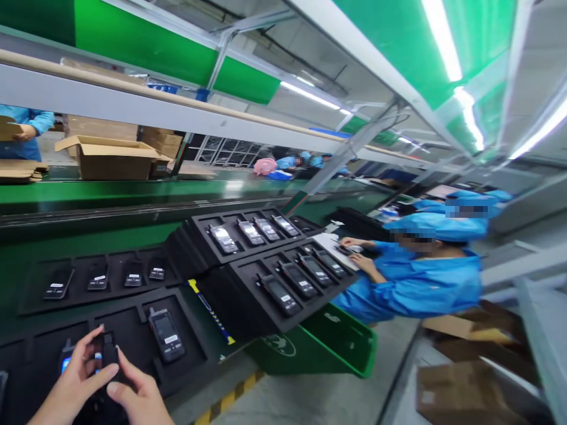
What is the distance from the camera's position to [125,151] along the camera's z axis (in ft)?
2.81

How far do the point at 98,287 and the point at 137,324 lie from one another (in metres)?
0.21

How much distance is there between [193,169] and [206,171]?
0.14 metres

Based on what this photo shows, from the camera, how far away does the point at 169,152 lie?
315.7 cm

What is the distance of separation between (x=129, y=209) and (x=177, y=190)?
811mm

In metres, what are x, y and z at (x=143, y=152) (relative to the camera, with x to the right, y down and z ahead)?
(-0.752, -0.500, 0.934)

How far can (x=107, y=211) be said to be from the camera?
70.9 centimetres

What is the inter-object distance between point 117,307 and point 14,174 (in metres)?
1.18

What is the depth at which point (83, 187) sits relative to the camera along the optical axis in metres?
0.83

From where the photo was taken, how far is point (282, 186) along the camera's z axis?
3350 mm

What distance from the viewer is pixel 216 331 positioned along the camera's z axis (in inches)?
23.17

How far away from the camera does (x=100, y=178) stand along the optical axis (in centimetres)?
87.9

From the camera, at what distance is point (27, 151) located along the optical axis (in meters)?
0.59

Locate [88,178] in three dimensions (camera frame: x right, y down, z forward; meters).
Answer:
(-1.156, -0.308, 0.830)

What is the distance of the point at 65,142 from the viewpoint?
27.04 inches

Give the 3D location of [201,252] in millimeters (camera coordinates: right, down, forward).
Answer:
(-227, 178, 598)
